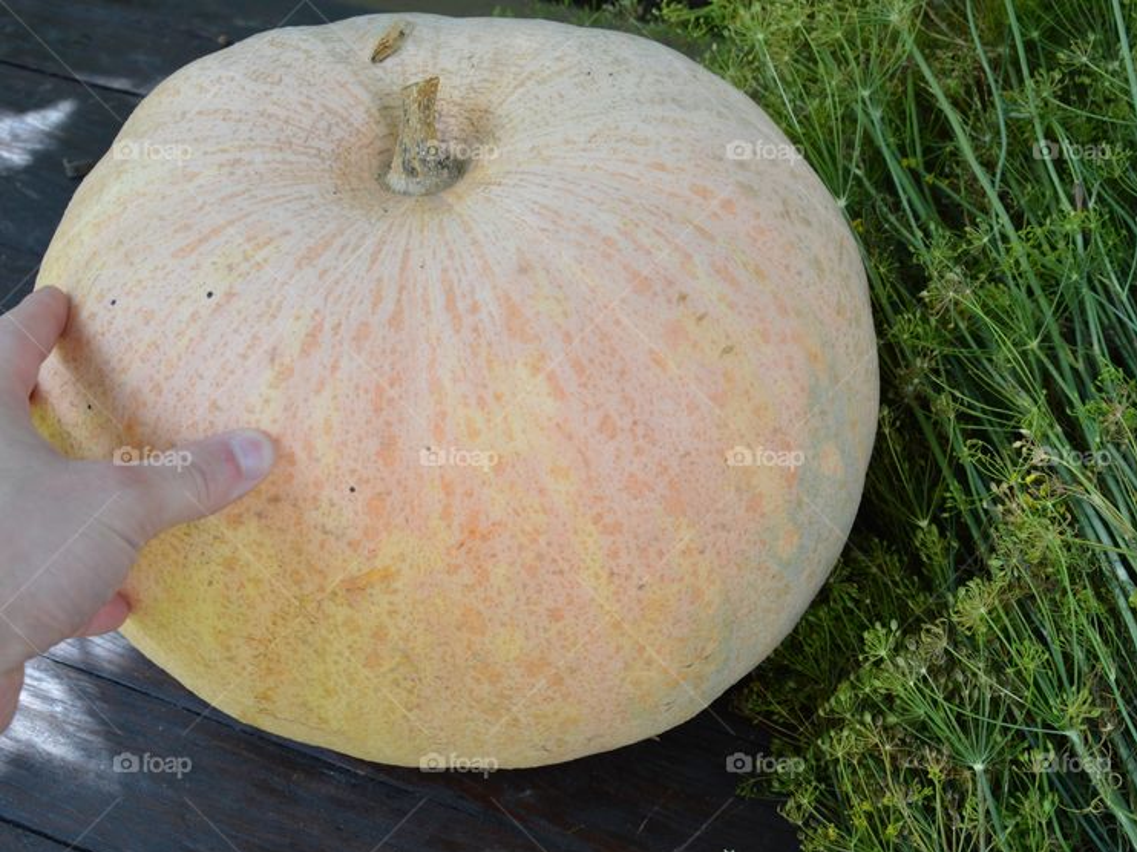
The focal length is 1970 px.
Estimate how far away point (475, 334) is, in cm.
79.5
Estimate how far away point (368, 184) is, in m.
0.856
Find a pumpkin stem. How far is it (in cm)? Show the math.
Location: (420, 146)
Endpoints: (419, 81), (422, 195)
Apparent span = sqrt((422 - 419)^2 + (195 - 81)^2) = 114 px
Physical span: about 4.8 cm
Depth = focal length * physical span / apparent span = 1970 * 4.8 / 114 = 82.9 cm
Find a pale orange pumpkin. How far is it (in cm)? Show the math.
Location: (471, 383)
Endpoints: (66, 218), (845, 530)
Apparent span = sqrt((845 - 66)^2 + (530 - 218)^2) = 839 px
Physical span: about 35.1 cm
Depth = focal length * physical span / apparent span = 1970 * 35.1 / 839 = 82.4 cm
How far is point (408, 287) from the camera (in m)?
0.807
